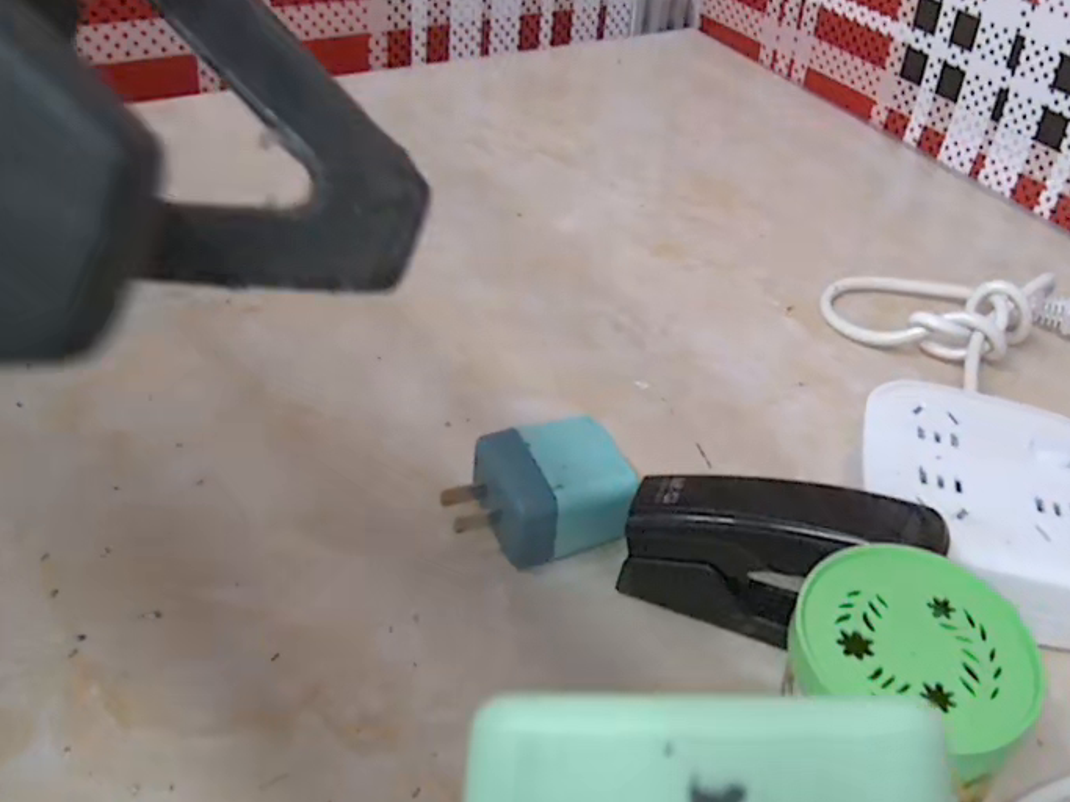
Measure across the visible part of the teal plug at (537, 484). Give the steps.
Actual size ≈ 4.4 cm
Edges: (520, 428), (561, 557)
Size in pixels = √((561 - 520)² + (557 - 428)²) = 135 px
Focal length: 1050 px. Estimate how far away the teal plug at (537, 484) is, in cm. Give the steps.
Depth = focal length × actual size / size in pixels = 1050 × 4.4 / 135 = 34.2 cm
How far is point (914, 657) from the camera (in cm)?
28.2
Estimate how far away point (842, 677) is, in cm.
27.2
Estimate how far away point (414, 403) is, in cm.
41.0
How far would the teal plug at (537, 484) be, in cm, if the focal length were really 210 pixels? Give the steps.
Depth = focal length × actual size / size in pixels = 210 × 4.4 / 135 = 6.8 cm
